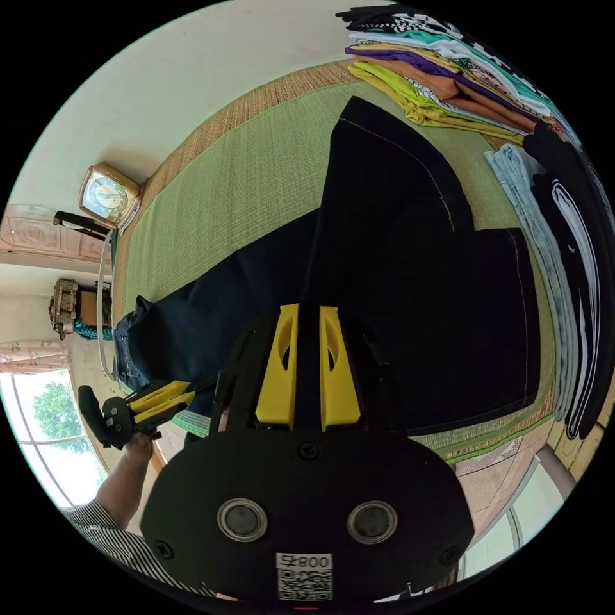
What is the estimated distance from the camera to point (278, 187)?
32.1 cm

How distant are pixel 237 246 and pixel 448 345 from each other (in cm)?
41.9

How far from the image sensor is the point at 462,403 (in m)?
0.18

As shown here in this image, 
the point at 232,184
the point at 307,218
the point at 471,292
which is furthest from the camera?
the point at 232,184

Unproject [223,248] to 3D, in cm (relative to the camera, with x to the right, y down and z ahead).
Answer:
(-20.2, -15.1, 36.7)

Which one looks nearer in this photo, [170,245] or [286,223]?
[286,223]

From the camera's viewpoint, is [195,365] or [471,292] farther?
[195,365]

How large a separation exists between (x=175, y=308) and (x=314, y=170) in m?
0.45

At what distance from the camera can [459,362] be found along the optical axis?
19.3 cm

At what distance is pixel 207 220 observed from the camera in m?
0.39

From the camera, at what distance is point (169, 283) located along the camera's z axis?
44.7 centimetres

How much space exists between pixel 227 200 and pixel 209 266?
177mm

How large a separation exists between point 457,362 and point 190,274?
587 mm

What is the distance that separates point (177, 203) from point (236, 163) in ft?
0.93

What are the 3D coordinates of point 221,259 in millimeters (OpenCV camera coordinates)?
(-203, -123, 365)

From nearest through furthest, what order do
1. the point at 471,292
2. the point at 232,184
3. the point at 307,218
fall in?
the point at 471,292 < the point at 307,218 < the point at 232,184

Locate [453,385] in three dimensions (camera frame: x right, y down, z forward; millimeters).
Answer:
(196, 97, 193)

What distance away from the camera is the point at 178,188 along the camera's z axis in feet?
1.56

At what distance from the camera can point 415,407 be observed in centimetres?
20.8

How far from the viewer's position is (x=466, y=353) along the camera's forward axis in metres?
0.19

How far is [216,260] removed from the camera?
37.4cm

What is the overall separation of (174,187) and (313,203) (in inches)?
26.26

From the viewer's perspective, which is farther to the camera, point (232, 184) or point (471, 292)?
point (232, 184)
